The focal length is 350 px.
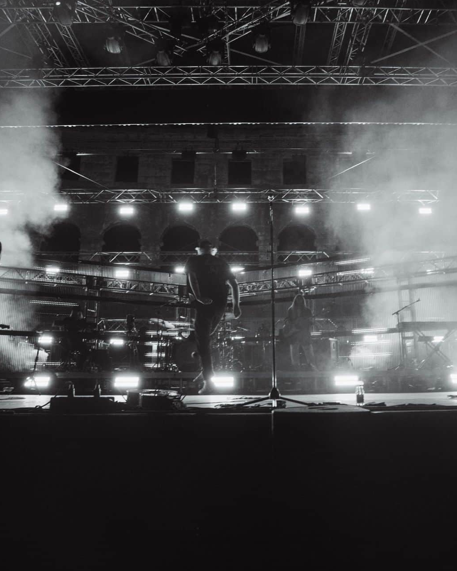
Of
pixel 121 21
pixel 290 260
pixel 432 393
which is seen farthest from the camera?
pixel 290 260

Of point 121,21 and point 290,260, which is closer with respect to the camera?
point 121,21

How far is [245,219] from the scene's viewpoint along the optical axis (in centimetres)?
1797

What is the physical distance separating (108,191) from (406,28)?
12.0 m

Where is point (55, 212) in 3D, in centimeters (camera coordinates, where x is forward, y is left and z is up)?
(1722, 858, 361)

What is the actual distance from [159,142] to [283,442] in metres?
19.0

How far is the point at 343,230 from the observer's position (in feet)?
56.6

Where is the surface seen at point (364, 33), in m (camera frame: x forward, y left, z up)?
(9.88, -3.94, 7.29)

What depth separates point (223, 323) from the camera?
9854mm

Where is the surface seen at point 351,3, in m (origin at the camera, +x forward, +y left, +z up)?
(8.21, -2.94, 6.77)

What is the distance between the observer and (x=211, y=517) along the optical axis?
65.3 inches

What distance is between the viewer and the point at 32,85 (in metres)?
10.2

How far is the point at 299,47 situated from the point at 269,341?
32.2ft

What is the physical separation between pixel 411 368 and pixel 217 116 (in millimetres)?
10615

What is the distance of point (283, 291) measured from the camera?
15115 millimetres

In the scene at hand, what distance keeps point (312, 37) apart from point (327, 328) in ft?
35.8

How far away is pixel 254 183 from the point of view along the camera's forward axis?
17824 millimetres

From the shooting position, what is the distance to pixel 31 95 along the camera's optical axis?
11.9m

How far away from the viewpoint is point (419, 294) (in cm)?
1479

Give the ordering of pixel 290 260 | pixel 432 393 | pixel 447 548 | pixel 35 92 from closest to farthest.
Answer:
pixel 447 548, pixel 432 393, pixel 35 92, pixel 290 260

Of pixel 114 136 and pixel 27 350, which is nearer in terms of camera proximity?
pixel 27 350

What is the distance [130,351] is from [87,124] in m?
8.36

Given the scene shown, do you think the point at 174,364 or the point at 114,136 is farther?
the point at 114,136
